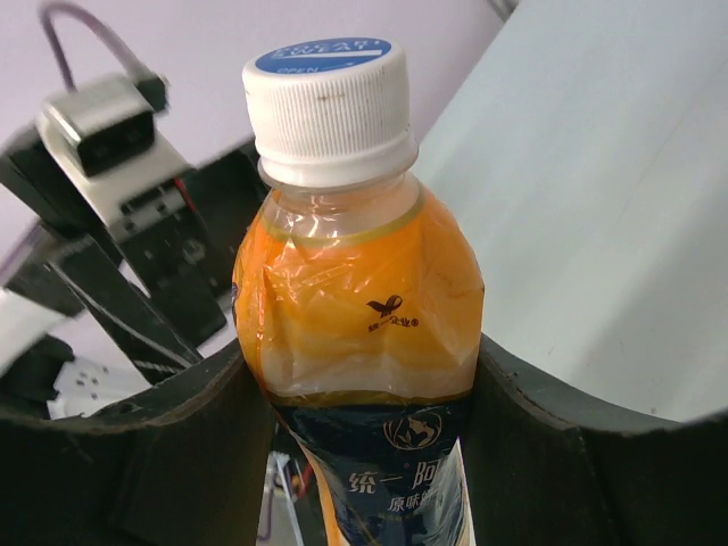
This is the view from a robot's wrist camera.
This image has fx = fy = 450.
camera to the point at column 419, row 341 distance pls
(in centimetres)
about 8.9 cm
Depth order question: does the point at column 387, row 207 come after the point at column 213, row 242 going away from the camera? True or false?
false
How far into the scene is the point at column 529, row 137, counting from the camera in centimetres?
about 59.7 cm
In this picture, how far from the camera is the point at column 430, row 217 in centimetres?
about 9.2 cm
